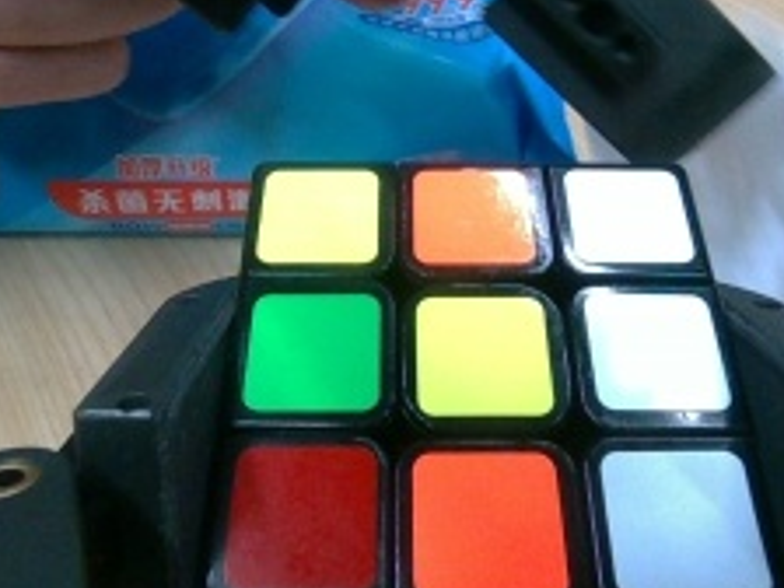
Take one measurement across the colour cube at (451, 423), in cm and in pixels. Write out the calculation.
True span ≈ 5.0 cm
Opposite edges: (229, 423), (747, 423)
Apparent span = 747 - 229 = 518 px
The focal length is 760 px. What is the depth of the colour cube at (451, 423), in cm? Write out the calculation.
Depth = focal length · true span / apparent span = 760 · 5.0 / 518 = 7.3 cm
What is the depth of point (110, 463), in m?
0.065
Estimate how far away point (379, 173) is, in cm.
9.1
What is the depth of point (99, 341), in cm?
20.1
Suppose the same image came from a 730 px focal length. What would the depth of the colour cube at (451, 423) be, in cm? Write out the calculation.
Depth = focal length · true span / apparent span = 730 · 5.0 / 518 = 7.0 cm
